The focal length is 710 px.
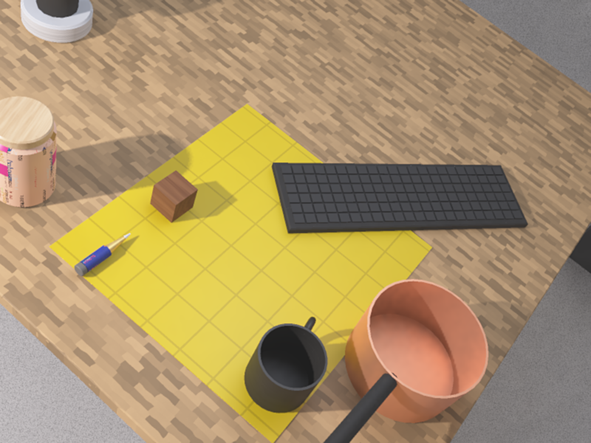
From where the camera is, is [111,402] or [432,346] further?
[432,346]

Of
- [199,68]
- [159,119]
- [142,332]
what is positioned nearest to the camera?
[142,332]

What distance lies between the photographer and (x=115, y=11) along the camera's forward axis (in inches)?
49.45

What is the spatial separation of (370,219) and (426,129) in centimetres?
28.0

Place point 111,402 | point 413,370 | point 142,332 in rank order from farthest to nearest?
point 413,370 → point 142,332 → point 111,402

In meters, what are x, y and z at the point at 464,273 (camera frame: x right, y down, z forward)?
(0.269, 0.083, 1.132)

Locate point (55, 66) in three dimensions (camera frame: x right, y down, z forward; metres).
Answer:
(-0.386, -0.250, 1.144)

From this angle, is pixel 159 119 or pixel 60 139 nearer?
pixel 60 139

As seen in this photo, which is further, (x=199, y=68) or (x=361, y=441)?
(x=199, y=68)

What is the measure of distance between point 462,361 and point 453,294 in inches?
3.88

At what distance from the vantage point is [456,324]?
0.998 metres

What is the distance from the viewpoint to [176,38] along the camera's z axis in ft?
4.136

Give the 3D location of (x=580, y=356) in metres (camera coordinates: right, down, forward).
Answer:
(0.815, 0.388, 2.036)

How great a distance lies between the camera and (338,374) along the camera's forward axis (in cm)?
96.6

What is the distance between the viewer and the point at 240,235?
1.052 metres

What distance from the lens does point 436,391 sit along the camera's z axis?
98.7 cm

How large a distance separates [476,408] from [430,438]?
95.9 centimetres

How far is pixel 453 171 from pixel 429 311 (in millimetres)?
314

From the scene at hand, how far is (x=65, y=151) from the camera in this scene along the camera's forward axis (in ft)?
3.453

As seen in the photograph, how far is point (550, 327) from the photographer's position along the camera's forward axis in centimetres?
206.8

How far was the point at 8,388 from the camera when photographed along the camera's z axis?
60.83 inches

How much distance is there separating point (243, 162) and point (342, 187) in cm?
16.4

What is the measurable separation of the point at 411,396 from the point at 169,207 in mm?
420
